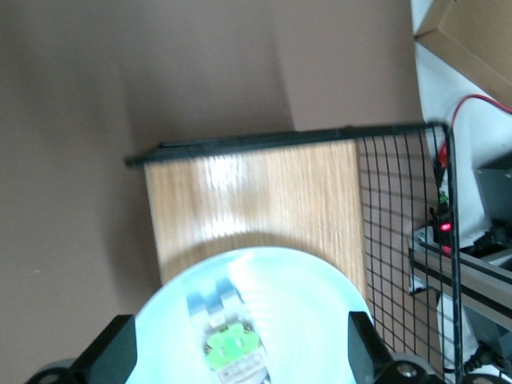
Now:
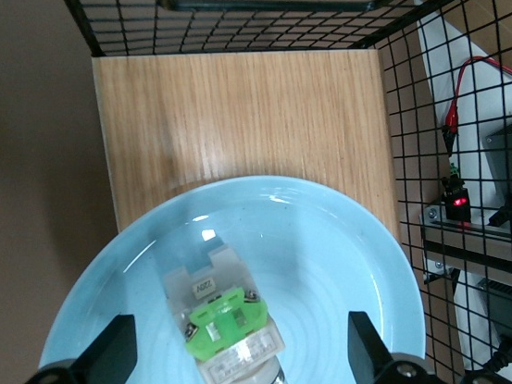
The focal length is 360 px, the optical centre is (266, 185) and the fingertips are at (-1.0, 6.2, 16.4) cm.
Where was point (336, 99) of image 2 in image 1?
[319, 181]
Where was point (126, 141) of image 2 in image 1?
[167, 218]
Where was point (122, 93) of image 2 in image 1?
[165, 186]
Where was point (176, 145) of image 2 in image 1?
[201, 220]
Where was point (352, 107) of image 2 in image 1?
[331, 186]
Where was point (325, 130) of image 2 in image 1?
[310, 204]
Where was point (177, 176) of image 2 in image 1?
[202, 241]
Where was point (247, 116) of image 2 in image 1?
[252, 197]
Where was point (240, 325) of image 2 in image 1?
[240, 347]
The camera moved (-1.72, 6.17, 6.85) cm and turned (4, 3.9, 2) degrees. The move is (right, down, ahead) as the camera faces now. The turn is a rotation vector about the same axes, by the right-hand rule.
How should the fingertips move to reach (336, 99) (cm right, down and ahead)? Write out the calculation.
Same point in image 1: (319, 181)
Lens distortion: small
Without the rotation = (319, 181) rotated by (-4, -3.9, -2) degrees = (294, 205)
Disparity in y = 205 − 99 = 106 px
Pixels from centre = 205 − 185 = 20 px
Depth = (focal length × move down − pixels from centre × move ahead) ÷ disparity = (360 × 6.17 − 20 × 6.85) ÷ 106 = (2221.2 − 137) ÷ 106 = 2084.2 ÷ 106 = 19.7 cm
Right of the camera = (x − centre x) × depth ÷ focal length = (336 − 266) × 19.7 ÷ 360 = 3.8 cm
Down from the camera = (y − centre y) × depth ÷ focal length = (99 − 185) × 19.7 ÷ 360 = -4.7 cm
From the fingertips = (right, down, depth) − fingertips = (3.8, -4.7, 19.7) − (-1.0, 6.2, 16.4) = (4.8, -10.9, 3.3) cm
Between the fingers? no
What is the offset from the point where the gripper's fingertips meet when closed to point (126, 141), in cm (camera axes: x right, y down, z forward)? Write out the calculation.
Same point in image 1: (167, 218)
Lens distortion: small
Without the rotation = (167, 218) rotated by (-4, -3.9, -2) degrees = (141, 249)
Disparity in y = 249 − 141 = 108 px
Pixels from centre = 249 − 185 = 64 px
Depth = (focal length × move down − pixels from centre × move ahead) ÷ disparity = (360 × 6.17 − 64 × 6.85) ÷ 108 = (2221.2 − 438.4) ÷ 108 = 1782.8 ÷ 108 = 16.5 cm
Right of the camera = (x − centre x) × depth ÷ focal length = (126 − 266) × 16.5 ÷ 360 = -6.4 cm
Down from the camera = (y − centre y) × depth ÷ focal length = (141 − 185) × 16.5 ÷ 360 = -2.0 cm
From the fingertips = (right, down, depth) − fingertips = (-6.4, -2.0, 16.5) − (-1.0, 6.2, 16.4) = (-5.4, -8.2, 0.1) cm
Between the fingers? no
